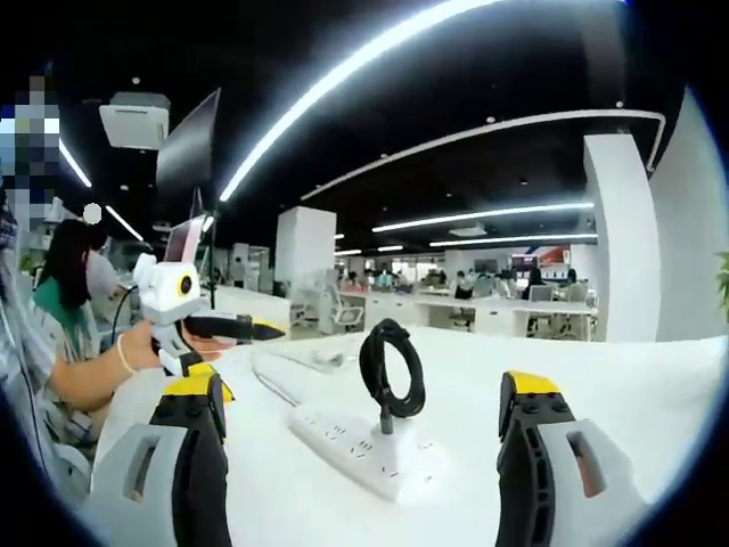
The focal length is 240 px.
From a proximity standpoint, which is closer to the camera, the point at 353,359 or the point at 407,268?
the point at 353,359

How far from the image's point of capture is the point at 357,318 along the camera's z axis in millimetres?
3692

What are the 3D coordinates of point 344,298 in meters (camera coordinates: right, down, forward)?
(-0.292, 0.407, 3.972)

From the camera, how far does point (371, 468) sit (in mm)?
186

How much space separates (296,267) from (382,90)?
11.789ft

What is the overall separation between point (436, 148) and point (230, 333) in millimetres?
3470

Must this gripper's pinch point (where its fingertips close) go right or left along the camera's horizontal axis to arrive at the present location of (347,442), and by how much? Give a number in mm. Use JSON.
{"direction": "left", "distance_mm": 28}

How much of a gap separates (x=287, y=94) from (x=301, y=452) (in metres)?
2.93

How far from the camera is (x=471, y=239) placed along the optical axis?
16.082 feet

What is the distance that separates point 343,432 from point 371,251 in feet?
16.98

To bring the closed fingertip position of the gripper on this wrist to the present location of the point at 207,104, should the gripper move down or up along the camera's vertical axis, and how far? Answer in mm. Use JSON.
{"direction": "up", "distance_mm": 676}

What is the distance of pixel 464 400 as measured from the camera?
1.213 ft

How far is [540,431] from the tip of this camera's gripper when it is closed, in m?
0.09

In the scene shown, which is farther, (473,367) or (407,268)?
(407,268)

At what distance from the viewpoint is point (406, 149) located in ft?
9.88

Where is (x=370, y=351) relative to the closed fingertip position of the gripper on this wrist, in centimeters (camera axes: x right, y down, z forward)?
(-0.4, 0.9, 6.4)

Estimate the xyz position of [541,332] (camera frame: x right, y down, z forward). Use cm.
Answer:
(281.2, 92.3, 293.5)

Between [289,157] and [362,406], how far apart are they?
3.94 m

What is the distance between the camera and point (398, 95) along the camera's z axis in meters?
2.06

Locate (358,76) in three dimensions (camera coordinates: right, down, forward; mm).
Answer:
(-40, -1996, 1852)

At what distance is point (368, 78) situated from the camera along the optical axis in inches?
73.25

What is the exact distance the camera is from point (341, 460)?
0.21m

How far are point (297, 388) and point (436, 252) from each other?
4977mm

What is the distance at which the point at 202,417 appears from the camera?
0.202 ft

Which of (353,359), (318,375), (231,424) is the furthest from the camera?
(353,359)

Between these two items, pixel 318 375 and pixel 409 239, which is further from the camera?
pixel 409 239

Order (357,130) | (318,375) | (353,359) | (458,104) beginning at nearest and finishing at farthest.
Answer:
(318,375)
(353,359)
(458,104)
(357,130)
